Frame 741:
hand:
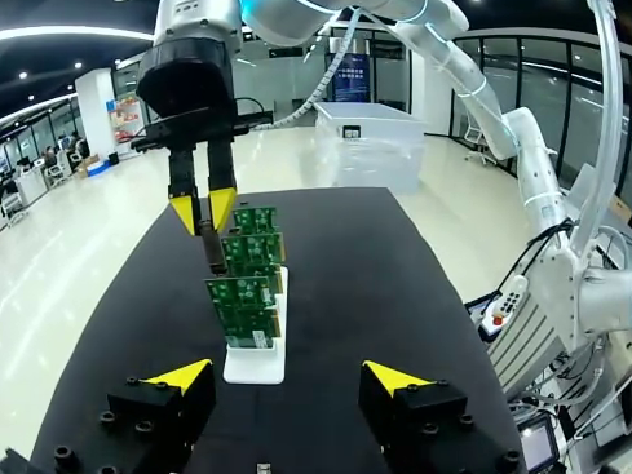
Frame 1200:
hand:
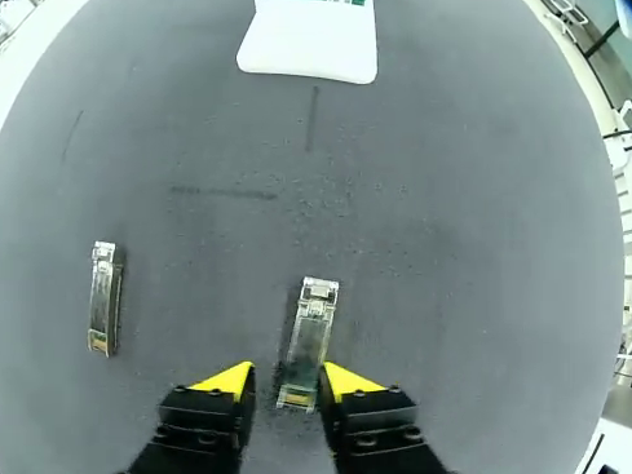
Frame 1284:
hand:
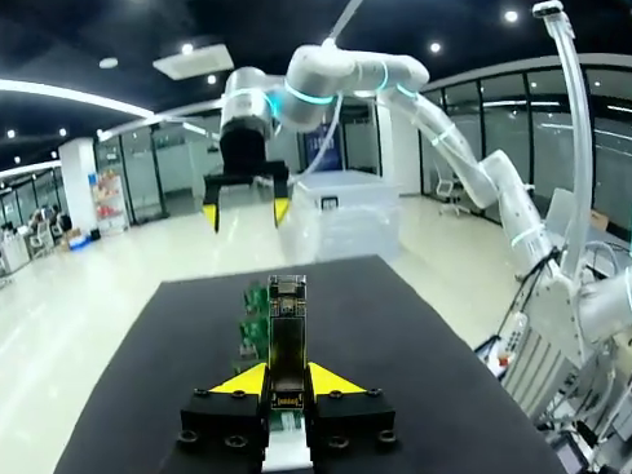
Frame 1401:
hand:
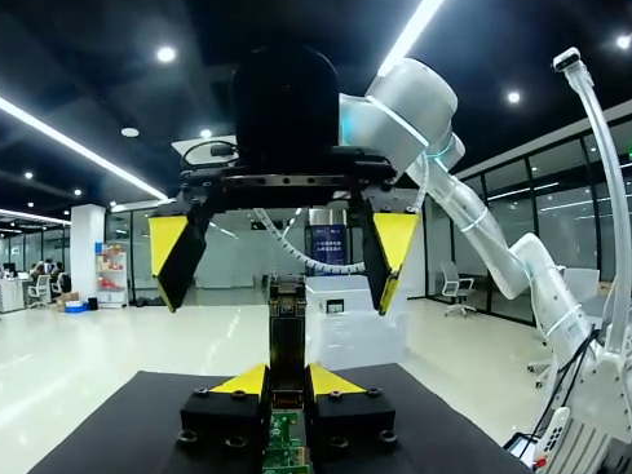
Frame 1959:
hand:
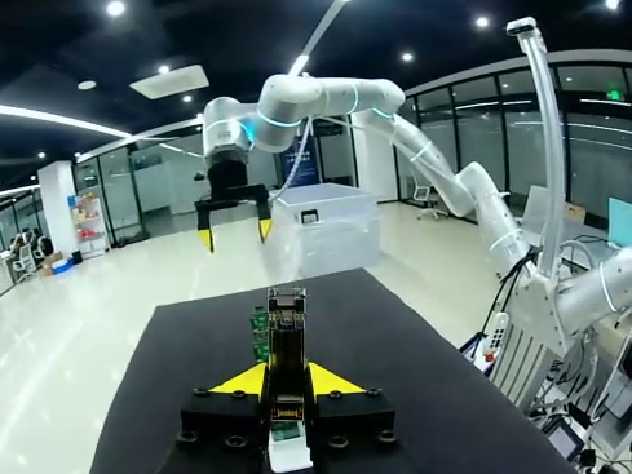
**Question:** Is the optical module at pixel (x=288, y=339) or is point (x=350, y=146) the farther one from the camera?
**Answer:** point (x=350, y=146)

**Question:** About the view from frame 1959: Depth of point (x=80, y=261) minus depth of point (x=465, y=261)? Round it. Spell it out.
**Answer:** one hundred forty-two centimetres

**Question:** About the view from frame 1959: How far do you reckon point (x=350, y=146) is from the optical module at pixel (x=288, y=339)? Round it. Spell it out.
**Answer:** five hundred ninety-one centimetres

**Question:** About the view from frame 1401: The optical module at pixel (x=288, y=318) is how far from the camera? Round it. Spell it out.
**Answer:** eleven centimetres

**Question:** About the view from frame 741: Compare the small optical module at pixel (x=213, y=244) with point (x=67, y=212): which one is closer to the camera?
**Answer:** the small optical module at pixel (x=213, y=244)

